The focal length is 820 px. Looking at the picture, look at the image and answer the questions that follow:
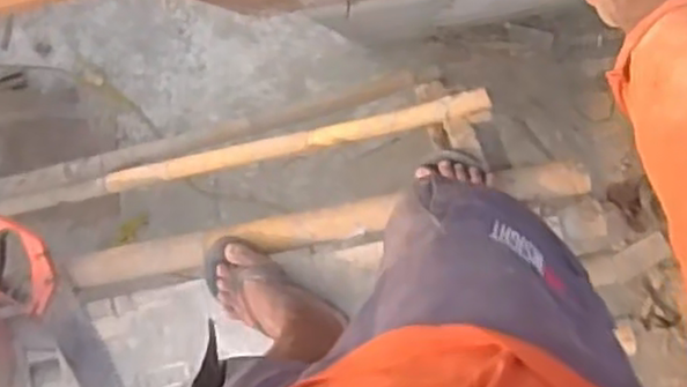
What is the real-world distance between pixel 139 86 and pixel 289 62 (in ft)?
1.76

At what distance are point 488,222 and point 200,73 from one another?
216.2 centimetres

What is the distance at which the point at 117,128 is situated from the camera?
276.8 centimetres

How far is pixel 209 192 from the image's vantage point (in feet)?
8.79

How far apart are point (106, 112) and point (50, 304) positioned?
5.181ft

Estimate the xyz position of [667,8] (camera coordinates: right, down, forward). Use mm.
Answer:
(172, -99, 431)

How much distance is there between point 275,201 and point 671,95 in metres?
2.35

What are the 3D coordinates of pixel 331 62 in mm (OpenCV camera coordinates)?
(-43, -445, 2741)

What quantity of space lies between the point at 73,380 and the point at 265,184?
1452mm

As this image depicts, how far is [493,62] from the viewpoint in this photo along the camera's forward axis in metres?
2.62

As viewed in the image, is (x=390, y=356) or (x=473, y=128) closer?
(x=390, y=356)

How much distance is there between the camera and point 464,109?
1309 mm

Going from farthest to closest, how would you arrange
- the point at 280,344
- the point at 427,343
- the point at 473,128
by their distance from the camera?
the point at 473,128
the point at 280,344
the point at 427,343

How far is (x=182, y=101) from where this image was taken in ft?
9.07

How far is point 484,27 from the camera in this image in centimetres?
259.0

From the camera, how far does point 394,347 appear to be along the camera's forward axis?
0.48m

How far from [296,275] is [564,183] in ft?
1.37

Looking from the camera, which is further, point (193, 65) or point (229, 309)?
point (193, 65)

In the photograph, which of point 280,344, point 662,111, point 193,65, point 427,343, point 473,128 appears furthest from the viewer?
point 193,65

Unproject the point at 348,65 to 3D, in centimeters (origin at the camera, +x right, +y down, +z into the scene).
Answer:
(1.6, -43.5, 272.6)

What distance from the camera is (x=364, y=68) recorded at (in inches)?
105.94

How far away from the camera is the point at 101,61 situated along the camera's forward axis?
9.091ft
